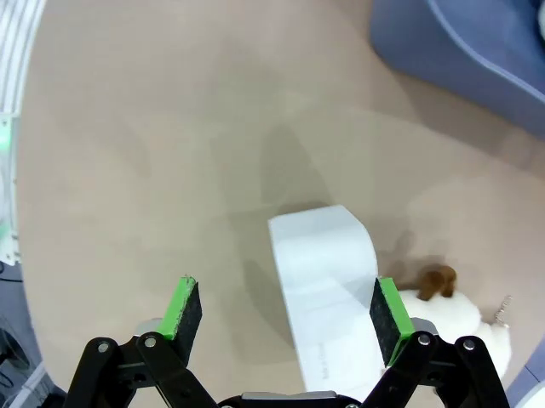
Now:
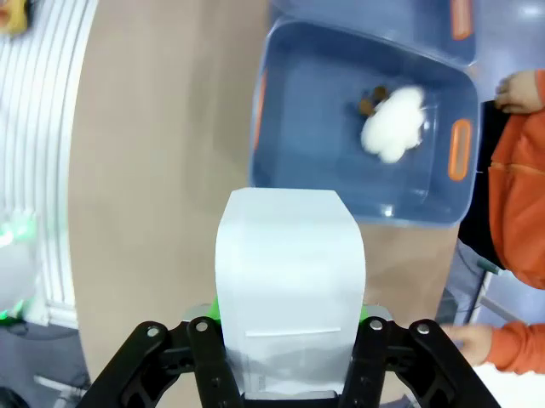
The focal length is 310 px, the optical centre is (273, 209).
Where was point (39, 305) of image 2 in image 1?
[6, 238]
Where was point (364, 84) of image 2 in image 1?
out of view
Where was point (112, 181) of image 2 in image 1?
[103, 18]
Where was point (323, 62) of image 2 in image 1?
out of view
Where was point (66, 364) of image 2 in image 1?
hidden
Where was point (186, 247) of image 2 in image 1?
[219, 148]
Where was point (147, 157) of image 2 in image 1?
out of view
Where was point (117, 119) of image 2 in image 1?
out of view
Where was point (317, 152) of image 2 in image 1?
[475, 20]
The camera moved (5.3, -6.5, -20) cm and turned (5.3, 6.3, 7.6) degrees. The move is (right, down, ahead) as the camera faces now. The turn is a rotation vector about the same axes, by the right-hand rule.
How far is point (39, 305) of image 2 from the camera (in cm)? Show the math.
Same point in image 1: (6, 238)
Lens distortion: too large to triangulate
Depth by eye: about 49.4 cm
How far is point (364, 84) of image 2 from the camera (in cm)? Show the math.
Same point in image 1: out of view, so can't triangulate
Depth by eye: about 37.9 cm
